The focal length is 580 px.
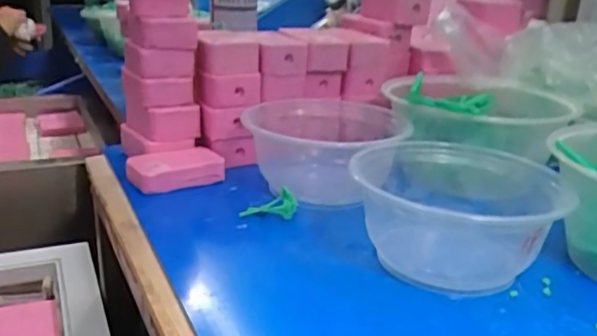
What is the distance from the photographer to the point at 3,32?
1187mm

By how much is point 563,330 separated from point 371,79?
325 millimetres

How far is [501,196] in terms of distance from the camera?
0.404 metres

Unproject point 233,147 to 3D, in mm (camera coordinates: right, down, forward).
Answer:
(-58, -18, 521)

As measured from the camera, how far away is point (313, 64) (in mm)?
533

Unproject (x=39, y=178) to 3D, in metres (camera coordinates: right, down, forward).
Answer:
(-0.333, 0.013, 0.753)

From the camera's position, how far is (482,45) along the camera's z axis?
0.596 metres

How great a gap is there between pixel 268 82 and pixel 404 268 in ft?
0.749

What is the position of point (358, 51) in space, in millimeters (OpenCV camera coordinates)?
(57, -110, 549)

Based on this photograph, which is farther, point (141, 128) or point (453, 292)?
point (141, 128)

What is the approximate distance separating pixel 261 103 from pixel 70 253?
32.7 centimetres

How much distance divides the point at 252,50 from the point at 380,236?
0.203 meters

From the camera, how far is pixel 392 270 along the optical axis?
36.2cm

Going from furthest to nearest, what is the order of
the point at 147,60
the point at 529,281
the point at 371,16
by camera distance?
1. the point at 371,16
2. the point at 147,60
3. the point at 529,281

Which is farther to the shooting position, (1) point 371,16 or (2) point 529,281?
(1) point 371,16

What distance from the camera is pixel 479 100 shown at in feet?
1.609

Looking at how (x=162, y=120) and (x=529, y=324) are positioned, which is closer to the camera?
(x=529, y=324)

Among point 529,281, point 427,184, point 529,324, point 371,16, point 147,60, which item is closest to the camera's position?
point 529,324

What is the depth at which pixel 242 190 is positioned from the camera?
484 mm

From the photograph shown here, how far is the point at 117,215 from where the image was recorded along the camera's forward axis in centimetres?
42.1

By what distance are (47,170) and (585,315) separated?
2.130 feet

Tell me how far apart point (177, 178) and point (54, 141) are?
59.0cm

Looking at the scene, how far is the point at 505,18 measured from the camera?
2.127ft
